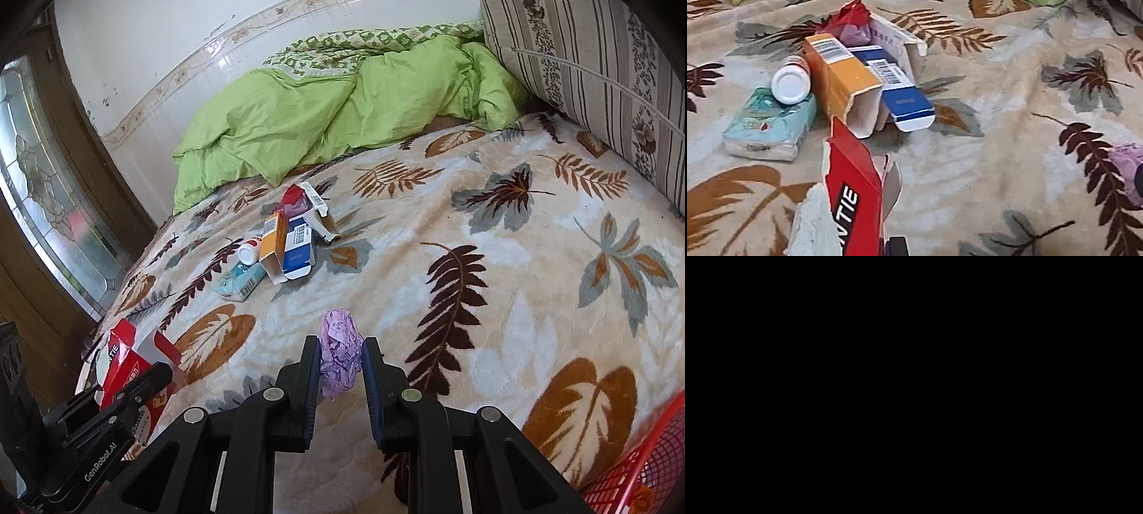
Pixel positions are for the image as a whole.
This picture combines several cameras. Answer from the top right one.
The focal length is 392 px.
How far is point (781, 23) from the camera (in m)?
0.455
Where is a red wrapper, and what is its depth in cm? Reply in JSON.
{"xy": [851, 18], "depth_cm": 33.7}
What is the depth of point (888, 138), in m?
0.301
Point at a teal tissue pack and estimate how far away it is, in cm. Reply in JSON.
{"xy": [768, 129], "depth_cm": 25.8}
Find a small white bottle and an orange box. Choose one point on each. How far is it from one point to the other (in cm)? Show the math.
Small white bottle: pixel (790, 81), depth ≈ 29.0 cm
Orange box: pixel (844, 81), depth ≈ 27.7 cm
Difference across the image ≈ 4.2 cm
Depth difference = 29.0 - 27.7 = 1.3 cm
Distance = √(difference across the image² + depth difference²) = √(4.2² + 1.3²) = 4.4 cm
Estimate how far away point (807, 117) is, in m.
0.290
